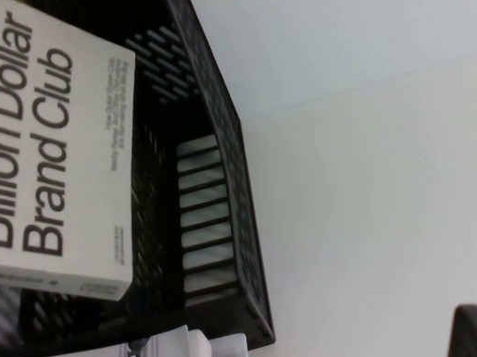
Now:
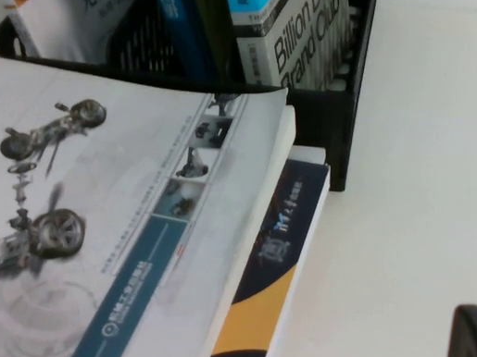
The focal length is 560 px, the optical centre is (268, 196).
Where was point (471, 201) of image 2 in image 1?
[382, 307]
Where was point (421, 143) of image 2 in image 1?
[324, 262]
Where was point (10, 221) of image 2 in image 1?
out of view
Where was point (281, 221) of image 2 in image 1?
out of view
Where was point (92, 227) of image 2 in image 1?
out of view
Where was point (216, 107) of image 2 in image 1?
out of view
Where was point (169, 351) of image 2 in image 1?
out of view
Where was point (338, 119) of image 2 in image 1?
[241, 310]
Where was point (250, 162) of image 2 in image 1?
out of view
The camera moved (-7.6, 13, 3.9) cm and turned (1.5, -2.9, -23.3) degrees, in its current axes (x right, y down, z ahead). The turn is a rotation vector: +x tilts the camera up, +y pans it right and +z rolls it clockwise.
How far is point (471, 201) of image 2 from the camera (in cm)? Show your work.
In image 1: (382, 307)
Lens distortion: small
Corrected for the turn = (382, 307) rotated by (-1.5, 2.9, 23.3) degrees = (355, 366)
Shift in y = 366 - 201 = 165 px
Pixels from centre = 366 - 196 = 170 px
Depth = (focal length * move down - pixels from centre * move ahead) / shift = (560 * 13 - 170 * 3.9) / 165 = (7280 - 663) / 165 = 6617 / 165 = 40.1 cm
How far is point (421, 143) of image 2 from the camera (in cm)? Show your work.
In image 1: (324, 262)
Lens distortion: small
Corrected for the turn = (324, 262) rotated by (-1.5, 2.9, 23.3) degrees = (318, 300)
Shift in y = 300 - 143 = 157 px
Pixels from centre = 300 - 196 = 104 px
Depth = (focal length * move down - pixels from centre * move ahead) / shift = (560 * 13 - 104 * 3.9) / 157 = (7280 - 405.6) / 157 = 6874.4 / 157 = 43.8 cm
